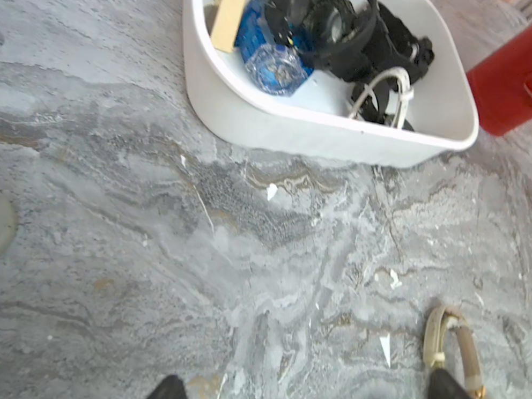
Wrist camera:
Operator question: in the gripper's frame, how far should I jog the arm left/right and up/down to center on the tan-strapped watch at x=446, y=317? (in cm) To center the tan-strapped watch at x=446, y=317 on the tool axis, the gripper moves 10.9 cm right and 12.6 cm down.
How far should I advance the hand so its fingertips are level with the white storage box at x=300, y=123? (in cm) The along-axis distance from the fingertips to the white storage box at x=300, y=123 works out to 13.6 cm.
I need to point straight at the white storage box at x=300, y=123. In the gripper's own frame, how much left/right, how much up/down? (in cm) The sideways and vertical offset from the gripper's axis to the white storage box at x=300, y=123 is 0.4 cm left and 2.3 cm up.
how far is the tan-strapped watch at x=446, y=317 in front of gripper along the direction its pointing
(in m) Along where the gripper points, the separation between its tips and the tan-strapped watch at x=446, y=317 is 0.144 m.
